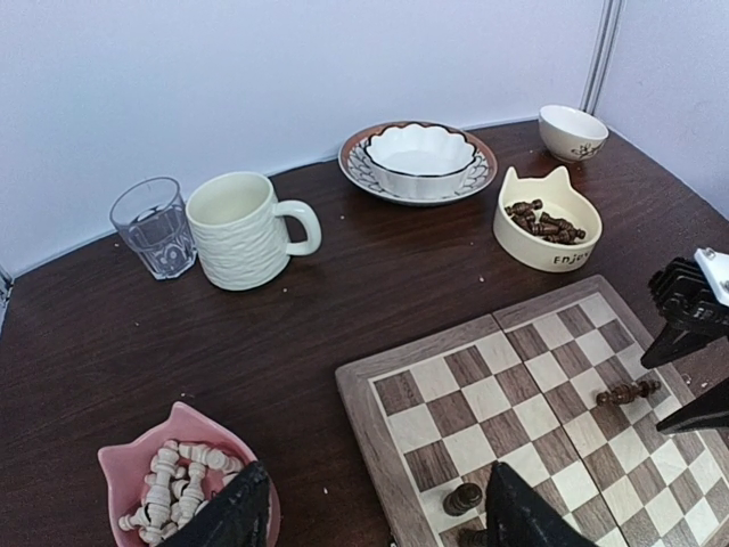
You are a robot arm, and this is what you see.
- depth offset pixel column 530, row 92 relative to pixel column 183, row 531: 58.4 centimeters.
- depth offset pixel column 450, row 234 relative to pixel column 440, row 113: -16.7 centimeters.
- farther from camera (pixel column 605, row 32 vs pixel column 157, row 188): Pixel column 605, row 32.
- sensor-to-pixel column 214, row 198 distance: 37.1 centimeters.
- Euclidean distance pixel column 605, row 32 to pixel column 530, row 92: 24.4 centimeters.
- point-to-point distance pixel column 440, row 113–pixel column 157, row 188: 45.5 centimeters.
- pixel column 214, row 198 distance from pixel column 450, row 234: 26.2 centimeters.
